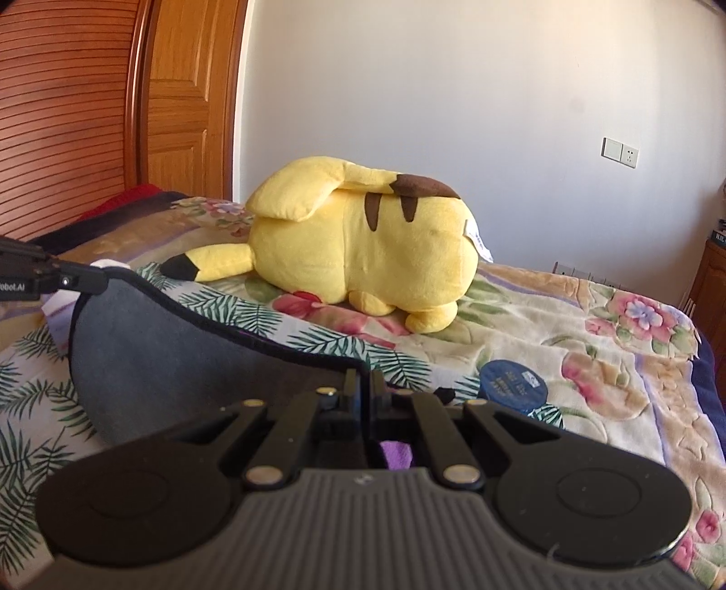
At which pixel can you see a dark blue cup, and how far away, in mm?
(513, 386), 275 mm

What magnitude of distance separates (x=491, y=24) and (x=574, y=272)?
1.158 m

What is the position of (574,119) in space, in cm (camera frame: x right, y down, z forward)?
(86.2, -73.6, 103.6)

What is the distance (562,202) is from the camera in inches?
47.34

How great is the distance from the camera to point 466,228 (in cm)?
46.0

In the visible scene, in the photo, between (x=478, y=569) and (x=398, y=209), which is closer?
(x=478, y=569)

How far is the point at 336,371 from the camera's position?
153mm

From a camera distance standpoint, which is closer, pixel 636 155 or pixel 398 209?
pixel 398 209

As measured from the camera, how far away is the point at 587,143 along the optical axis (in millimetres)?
1055

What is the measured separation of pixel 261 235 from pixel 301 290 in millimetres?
112

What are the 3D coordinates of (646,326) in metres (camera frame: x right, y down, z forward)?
(0.606, 0.060, 0.531)

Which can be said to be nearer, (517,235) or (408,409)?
(408,409)

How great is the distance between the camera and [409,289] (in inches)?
19.04

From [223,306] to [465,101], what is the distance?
1.286 m

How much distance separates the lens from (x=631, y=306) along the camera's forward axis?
1.901 ft

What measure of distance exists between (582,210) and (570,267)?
0.858ft

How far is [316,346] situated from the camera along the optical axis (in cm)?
40.5

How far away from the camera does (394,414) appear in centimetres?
9.2

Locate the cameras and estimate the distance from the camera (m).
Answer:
(182,363), 0.178 m
